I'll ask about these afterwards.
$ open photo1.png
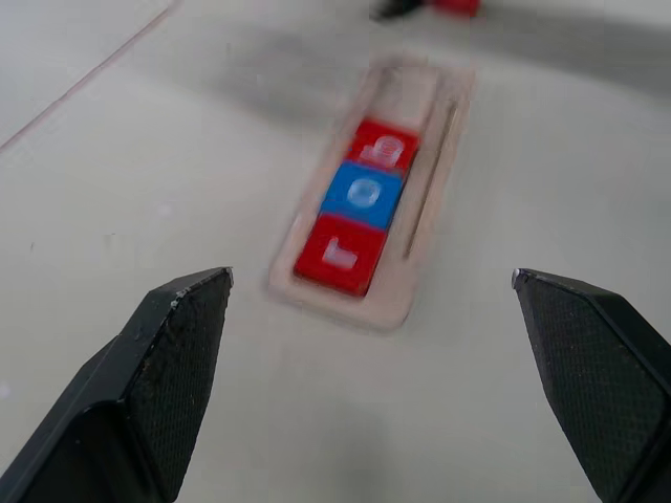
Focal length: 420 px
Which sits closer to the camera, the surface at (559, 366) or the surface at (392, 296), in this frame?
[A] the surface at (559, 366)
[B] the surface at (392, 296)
[A] the surface at (559, 366)

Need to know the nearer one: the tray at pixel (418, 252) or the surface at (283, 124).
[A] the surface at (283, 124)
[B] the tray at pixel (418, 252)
[B] the tray at pixel (418, 252)

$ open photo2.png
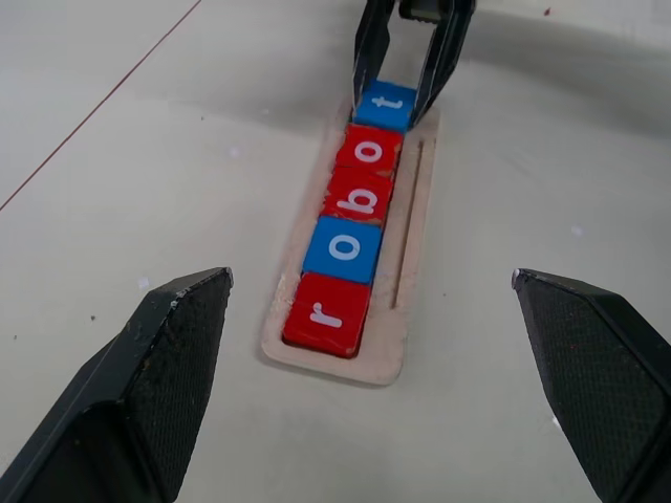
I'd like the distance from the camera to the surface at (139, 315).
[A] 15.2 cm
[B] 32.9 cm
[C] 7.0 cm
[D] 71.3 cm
[C] 7.0 cm

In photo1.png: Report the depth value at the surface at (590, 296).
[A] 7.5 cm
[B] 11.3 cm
[A] 7.5 cm

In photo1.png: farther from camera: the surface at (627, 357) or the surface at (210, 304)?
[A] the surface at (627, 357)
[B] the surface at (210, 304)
[B] the surface at (210, 304)

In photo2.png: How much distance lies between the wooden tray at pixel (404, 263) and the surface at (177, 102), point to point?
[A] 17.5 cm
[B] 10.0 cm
[A] 17.5 cm

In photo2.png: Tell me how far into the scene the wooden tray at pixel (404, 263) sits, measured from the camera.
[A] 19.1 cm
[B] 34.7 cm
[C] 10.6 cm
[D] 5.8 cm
[A] 19.1 cm

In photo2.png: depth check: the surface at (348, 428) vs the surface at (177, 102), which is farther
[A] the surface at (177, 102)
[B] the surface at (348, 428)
[A] the surface at (177, 102)

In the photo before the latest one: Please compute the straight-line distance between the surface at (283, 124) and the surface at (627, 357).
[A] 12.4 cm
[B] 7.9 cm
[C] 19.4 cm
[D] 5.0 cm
[C] 19.4 cm

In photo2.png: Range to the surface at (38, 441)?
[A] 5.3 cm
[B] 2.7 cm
[A] 5.3 cm

